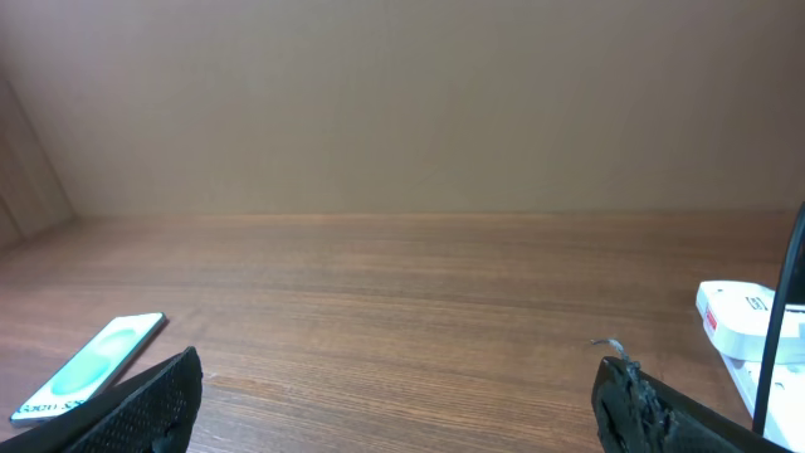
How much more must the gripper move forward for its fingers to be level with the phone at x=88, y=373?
~228 mm.

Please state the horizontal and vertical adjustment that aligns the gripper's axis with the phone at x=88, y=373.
Left by 308 mm, down by 227 mm.

